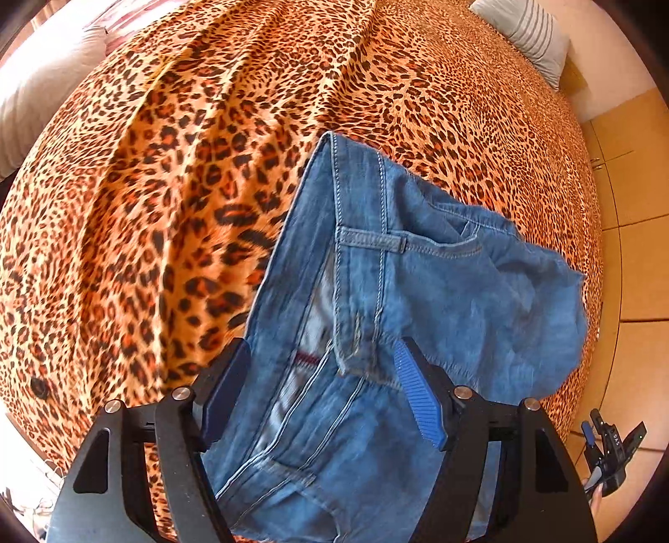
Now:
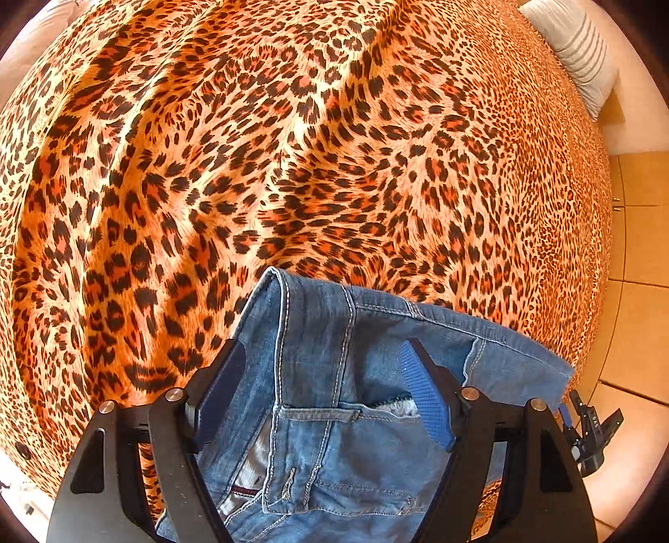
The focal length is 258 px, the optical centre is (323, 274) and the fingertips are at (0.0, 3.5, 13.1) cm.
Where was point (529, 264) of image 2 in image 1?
[503, 170]
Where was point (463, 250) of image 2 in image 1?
[443, 150]
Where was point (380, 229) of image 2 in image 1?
[385, 131]
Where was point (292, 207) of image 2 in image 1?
[331, 115]
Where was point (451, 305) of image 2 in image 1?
[446, 183]
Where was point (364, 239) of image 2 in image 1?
[376, 135]
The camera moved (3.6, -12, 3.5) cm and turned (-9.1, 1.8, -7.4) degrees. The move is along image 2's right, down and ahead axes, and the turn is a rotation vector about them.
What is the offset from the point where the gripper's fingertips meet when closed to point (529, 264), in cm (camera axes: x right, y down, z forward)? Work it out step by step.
In image 1: (503, 170)
Lens distortion: too large to triangulate
Estimated depth ≈ 19.7 cm
Right of the camera ≈ 20.7 cm
Down from the camera ≈ -1.0 cm
Offset = (right, down, depth) - fingertips = (20.7, -1.0, 19.7) - (0.0, 3.5, 13.1) = (20.7, -4.5, 6.6) cm
Between the fingers? no
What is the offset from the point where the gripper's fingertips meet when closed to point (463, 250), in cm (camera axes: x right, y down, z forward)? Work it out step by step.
In image 1: (443, 150)
Lens distortion: too large to triangulate
Estimated depth ≈ 17.0 cm
Right of the camera ≈ 10.4 cm
Down from the camera ≈ -1.8 cm
Offset = (right, down, depth) - fingertips = (10.4, -1.8, 17.0) - (0.0, 3.5, 13.1) = (10.4, -5.3, 3.9) cm
Between the fingers? no
